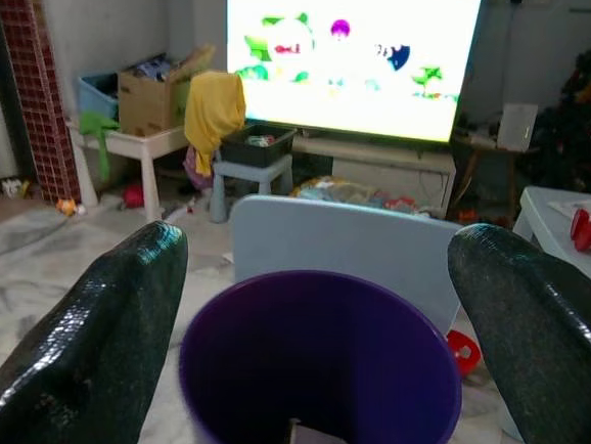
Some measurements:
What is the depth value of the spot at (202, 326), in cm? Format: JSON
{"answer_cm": 43}
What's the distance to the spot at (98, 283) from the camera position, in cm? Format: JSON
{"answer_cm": 7}
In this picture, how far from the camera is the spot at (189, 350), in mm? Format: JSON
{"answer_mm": 395}
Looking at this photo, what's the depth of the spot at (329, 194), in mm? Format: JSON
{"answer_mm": 1516}
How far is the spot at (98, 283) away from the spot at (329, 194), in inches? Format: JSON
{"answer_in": 58}
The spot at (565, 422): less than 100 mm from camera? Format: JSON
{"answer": true}
